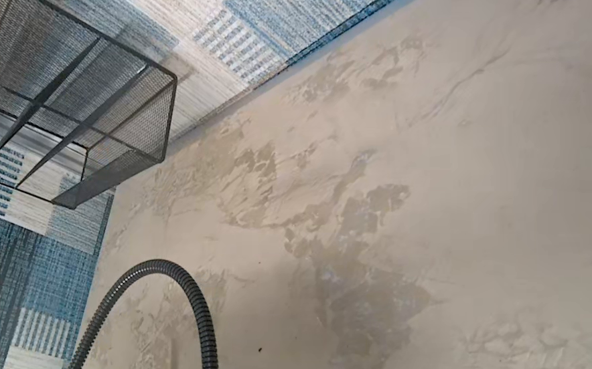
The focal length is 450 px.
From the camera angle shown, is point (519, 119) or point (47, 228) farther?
point (47, 228)

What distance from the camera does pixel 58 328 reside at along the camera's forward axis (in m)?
0.786

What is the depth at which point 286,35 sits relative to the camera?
583 millimetres

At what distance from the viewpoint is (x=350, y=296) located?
388 mm

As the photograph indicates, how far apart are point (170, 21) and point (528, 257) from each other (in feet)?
1.504

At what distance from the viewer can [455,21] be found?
437mm

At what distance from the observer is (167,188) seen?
70.7cm

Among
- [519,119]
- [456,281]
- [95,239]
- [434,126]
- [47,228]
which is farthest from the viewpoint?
[95,239]

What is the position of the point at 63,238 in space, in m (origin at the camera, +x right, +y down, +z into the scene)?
(-0.471, 0.099, 0.840)

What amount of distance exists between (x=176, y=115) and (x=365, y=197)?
41.2 centimetres

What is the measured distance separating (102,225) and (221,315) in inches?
21.40

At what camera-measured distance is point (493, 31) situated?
1.339ft

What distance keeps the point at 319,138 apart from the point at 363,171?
0.252ft

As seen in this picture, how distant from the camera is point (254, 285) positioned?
469mm

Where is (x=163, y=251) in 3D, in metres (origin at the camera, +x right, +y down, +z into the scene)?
(-0.194, 0.090, 0.636)

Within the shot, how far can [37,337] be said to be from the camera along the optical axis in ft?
2.465

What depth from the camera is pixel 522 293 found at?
0.311 meters

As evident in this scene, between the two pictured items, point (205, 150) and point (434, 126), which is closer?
point (434, 126)

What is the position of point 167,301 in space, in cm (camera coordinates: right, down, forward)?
(-17.2, 14.7, 57.7)

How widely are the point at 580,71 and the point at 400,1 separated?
19.2 centimetres

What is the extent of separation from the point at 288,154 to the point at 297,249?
4.41 inches

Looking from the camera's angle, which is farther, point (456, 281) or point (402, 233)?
point (402, 233)

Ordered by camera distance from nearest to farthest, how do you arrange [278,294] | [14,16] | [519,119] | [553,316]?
[553,316]
[519,119]
[278,294]
[14,16]
